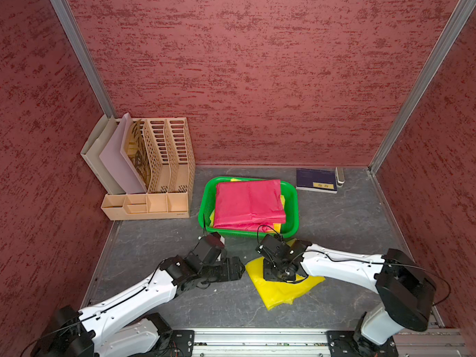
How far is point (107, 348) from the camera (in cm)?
49.7
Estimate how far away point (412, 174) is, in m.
0.995
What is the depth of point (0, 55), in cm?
57.7
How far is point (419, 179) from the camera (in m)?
0.959
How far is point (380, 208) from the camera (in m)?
1.091
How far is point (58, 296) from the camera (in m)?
0.756
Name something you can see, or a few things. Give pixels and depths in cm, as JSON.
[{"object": "lilac folder", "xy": [115, 158], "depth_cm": 91.9}, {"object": "dark blue notebook", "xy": [313, 180], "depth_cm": 116.0}, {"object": "beige plastic file organizer", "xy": [167, 196], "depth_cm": 100.5}, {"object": "small grey white eraser", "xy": [338, 183], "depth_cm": 114.3}, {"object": "brown patterned folder", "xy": [137, 148], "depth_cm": 101.4}, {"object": "beige folder", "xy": [91, 152], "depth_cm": 85.5}]
